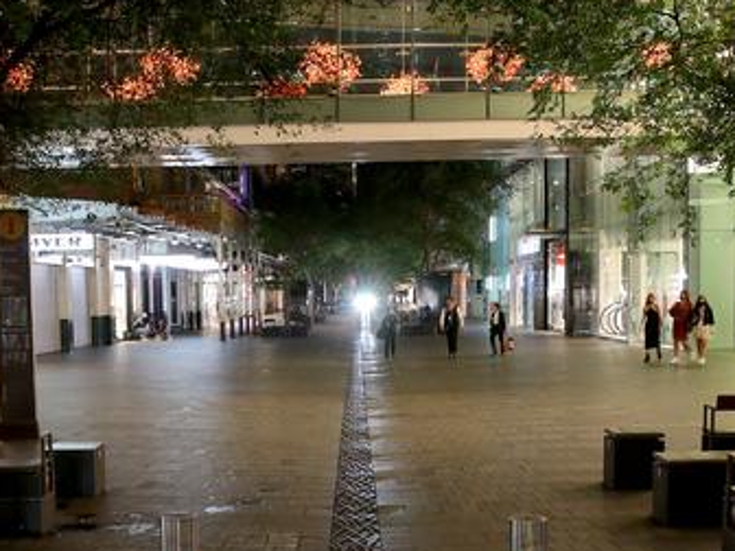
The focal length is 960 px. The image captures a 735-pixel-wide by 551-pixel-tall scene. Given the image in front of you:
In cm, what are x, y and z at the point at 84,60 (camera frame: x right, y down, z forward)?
(-294, -223, 1004)

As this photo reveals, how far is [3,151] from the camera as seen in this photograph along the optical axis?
10.3m

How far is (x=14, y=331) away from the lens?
425 inches

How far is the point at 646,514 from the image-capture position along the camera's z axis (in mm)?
8457

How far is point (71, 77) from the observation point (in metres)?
10.3

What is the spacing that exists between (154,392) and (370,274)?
31.4 meters

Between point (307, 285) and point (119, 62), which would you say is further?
point (307, 285)

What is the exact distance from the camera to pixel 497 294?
195 feet

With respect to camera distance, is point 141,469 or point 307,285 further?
point 307,285

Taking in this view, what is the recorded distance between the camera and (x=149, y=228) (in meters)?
30.3

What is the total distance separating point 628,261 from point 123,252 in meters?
19.2

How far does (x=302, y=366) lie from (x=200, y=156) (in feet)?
25.0

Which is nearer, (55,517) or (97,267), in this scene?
(55,517)

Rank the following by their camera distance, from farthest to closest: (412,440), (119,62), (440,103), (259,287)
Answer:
(259,287) > (440,103) > (412,440) > (119,62)

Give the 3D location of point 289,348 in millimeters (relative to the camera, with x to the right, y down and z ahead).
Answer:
(-2678, 2531, 33070)

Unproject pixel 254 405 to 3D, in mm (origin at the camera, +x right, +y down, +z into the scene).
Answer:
(-1980, 2288, 16809)

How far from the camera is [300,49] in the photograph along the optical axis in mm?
10236

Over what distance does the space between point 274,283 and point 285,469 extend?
165ft

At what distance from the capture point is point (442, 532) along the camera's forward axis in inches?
314

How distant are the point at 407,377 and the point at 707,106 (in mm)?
13026

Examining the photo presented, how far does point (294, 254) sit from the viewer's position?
48.5m

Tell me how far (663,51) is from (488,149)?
11.8m

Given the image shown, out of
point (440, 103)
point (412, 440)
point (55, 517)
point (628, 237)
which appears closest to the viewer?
point (55, 517)
